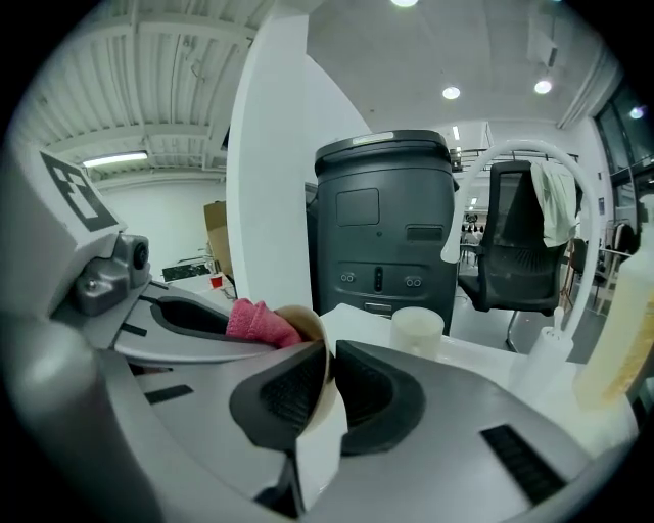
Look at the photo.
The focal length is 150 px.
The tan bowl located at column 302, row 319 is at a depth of 0.13 m.
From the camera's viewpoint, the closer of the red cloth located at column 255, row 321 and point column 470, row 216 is the red cloth located at column 255, row 321.
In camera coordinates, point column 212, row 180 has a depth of 2.79 m.
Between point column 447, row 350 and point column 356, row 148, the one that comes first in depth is point column 447, row 350.
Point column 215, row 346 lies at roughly 0.07 m from the camera.
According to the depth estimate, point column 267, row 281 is 0.49 m from the camera.
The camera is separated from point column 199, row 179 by 2.58 m.
